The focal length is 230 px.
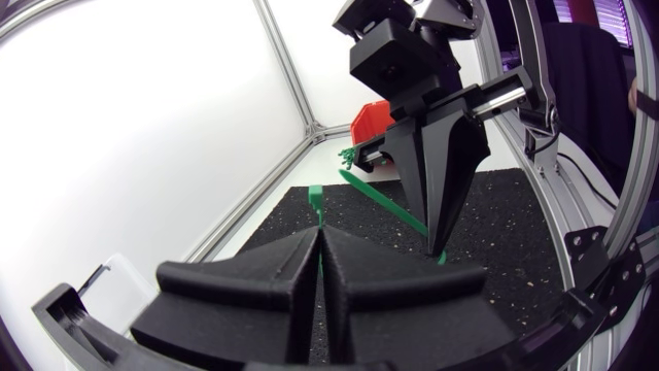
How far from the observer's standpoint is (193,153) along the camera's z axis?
0.530m

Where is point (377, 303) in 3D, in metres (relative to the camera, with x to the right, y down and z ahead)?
(0.010, 0.024, 0.036)

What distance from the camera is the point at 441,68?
0.143 m

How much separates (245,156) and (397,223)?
0.488 metres

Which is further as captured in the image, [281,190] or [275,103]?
[275,103]

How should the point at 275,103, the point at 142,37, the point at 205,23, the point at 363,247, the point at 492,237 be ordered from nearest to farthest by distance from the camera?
the point at 363,247 < the point at 492,237 < the point at 142,37 < the point at 205,23 < the point at 275,103

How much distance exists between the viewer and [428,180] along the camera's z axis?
12.4 centimetres

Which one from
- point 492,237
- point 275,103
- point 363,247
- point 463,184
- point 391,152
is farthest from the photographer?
point 275,103

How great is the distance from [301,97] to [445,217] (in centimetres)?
85.7

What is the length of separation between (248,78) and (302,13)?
32.4cm

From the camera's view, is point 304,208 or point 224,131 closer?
point 304,208

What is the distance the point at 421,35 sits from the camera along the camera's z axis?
7.14 inches

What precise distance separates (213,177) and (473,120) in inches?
23.52

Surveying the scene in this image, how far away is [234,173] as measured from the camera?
64.0 centimetres

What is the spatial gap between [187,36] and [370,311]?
0.728m

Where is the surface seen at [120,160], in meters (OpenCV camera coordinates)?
(-0.423, -0.016, 0.363)

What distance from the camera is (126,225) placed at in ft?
1.172

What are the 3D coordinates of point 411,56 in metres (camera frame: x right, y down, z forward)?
(0.056, -0.068, 0.124)

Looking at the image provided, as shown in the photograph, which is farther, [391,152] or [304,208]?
[304,208]

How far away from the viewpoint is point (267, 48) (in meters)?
0.796

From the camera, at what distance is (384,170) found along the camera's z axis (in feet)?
1.885

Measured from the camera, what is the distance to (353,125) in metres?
0.598

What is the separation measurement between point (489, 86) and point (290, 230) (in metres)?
0.443
